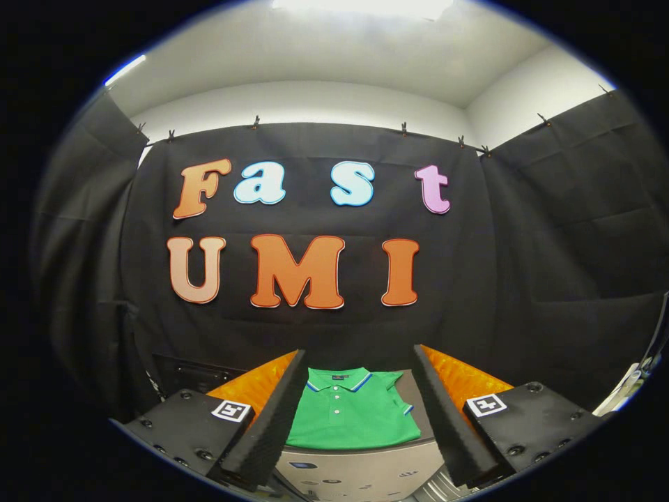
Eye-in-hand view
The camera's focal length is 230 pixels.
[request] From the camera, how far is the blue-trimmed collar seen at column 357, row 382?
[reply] 46.9 centimeters
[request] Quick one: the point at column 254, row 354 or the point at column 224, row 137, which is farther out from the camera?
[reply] the point at column 224, row 137
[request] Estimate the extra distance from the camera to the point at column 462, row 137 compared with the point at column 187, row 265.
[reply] 55.2 centimeters
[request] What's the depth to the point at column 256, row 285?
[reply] 96.2 centimeters
